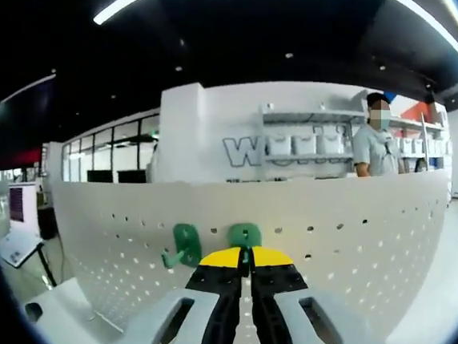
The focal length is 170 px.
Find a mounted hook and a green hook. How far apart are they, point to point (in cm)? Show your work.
Mounted hook: pixel (184, 242), depth ≈ 13.2 cm
Green hook: pixel (244, 236), depth ≈ 12.5 cm
Difference across the image ≈ 5.4 cm
Depth difference = 13.2 - 12.5 = 0.7 cm
Straight-line distance = √(difference across the image² + depth difference²) = √(5.4² + 0.7²) = 5.4 cm
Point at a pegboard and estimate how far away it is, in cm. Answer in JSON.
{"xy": [347, 226], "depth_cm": 11.7}
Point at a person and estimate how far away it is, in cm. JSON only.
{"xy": [379, 142], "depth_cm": 100.6}
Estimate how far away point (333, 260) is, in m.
0.118
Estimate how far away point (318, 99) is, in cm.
246.2
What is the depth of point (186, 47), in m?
1.713
